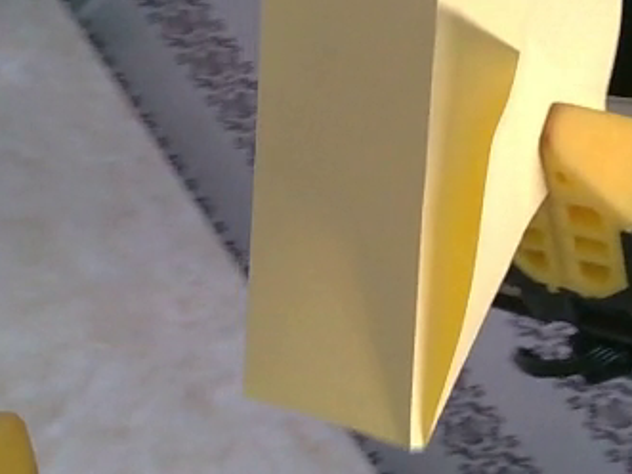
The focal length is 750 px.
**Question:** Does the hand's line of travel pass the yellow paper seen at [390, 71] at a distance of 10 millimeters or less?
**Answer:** No.

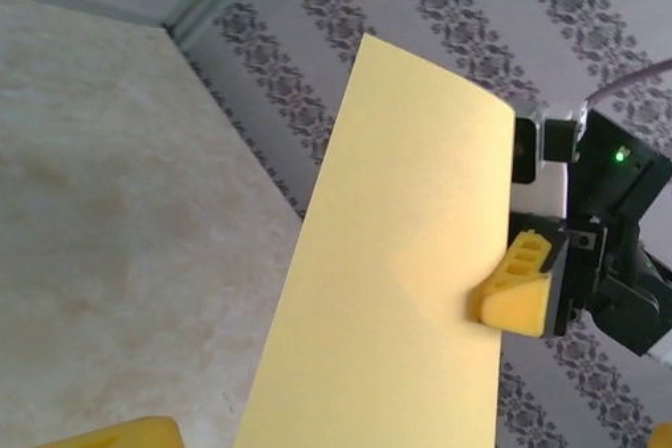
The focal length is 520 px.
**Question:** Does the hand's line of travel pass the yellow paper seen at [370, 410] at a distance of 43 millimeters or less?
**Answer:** No.

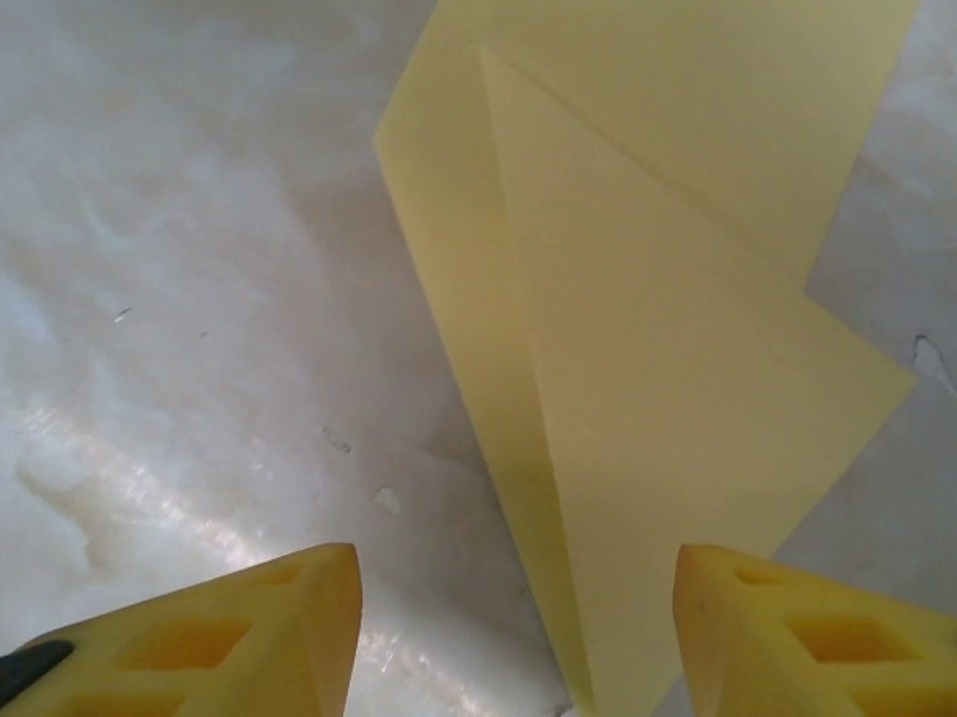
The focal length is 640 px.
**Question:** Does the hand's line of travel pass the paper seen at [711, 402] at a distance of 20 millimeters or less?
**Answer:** No.

